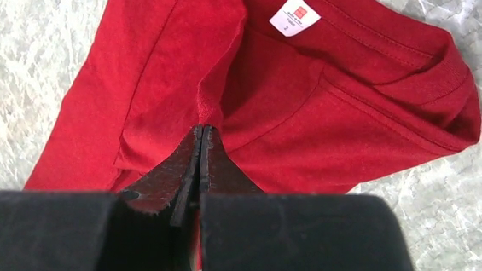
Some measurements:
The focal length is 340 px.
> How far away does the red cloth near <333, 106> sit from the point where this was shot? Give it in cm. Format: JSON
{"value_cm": 24}
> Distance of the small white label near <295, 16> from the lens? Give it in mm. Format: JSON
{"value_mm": 231}
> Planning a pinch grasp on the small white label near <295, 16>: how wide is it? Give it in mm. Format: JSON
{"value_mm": 25}
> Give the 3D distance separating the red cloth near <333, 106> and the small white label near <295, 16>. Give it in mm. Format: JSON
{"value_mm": 69}
